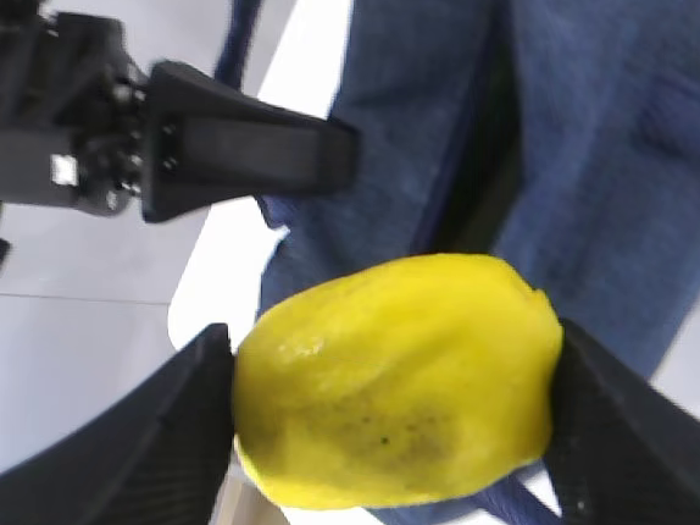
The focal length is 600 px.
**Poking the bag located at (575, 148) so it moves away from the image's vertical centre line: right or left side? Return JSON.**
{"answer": "left"}

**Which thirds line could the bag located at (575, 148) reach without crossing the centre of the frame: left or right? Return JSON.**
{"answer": "right"}

